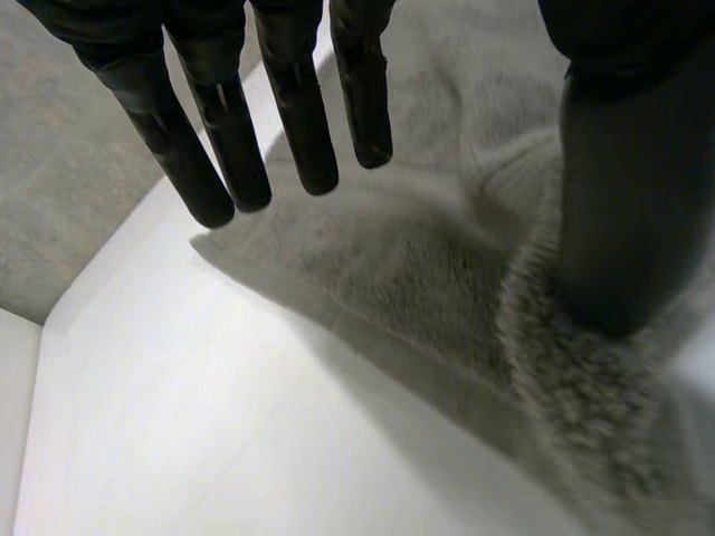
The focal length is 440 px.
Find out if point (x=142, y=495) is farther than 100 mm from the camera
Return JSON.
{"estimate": true}
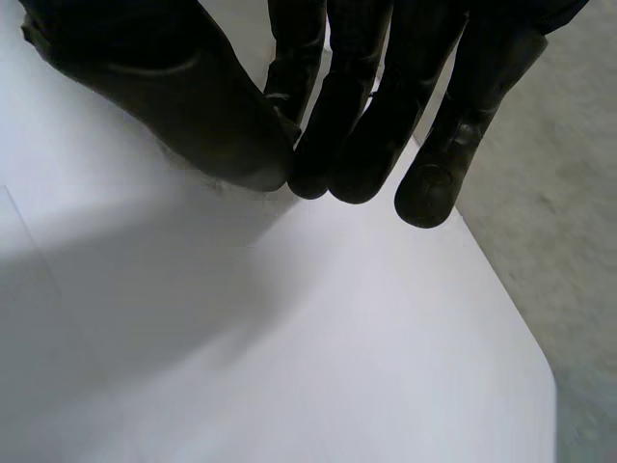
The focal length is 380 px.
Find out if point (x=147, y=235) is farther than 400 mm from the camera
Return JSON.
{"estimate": false}
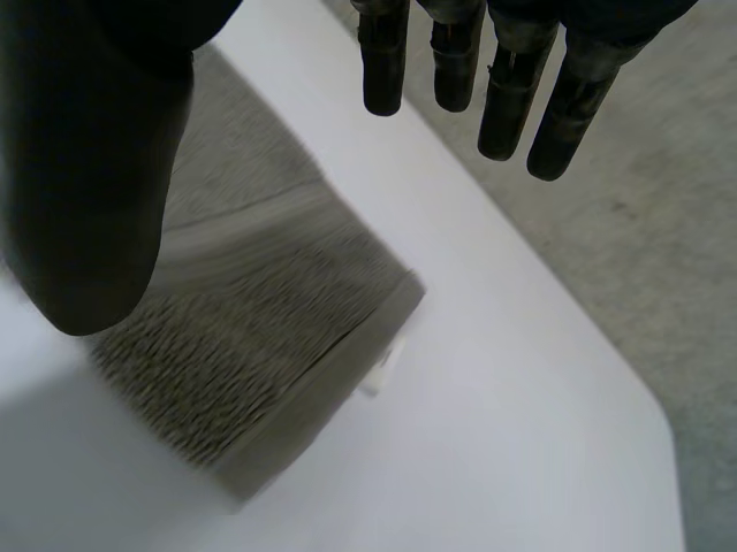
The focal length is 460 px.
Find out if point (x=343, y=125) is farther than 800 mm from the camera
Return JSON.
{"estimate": false}
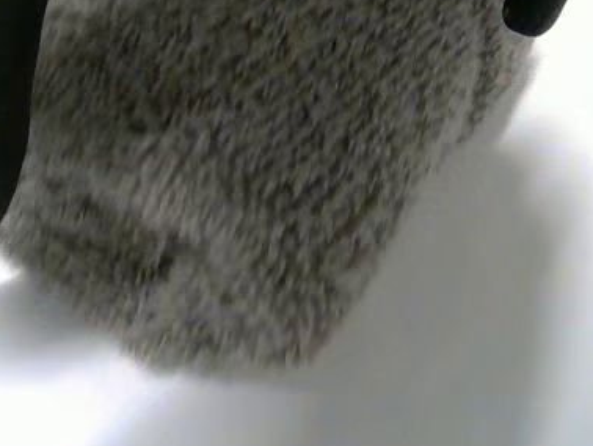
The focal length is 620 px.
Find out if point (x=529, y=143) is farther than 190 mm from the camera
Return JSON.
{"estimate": true}
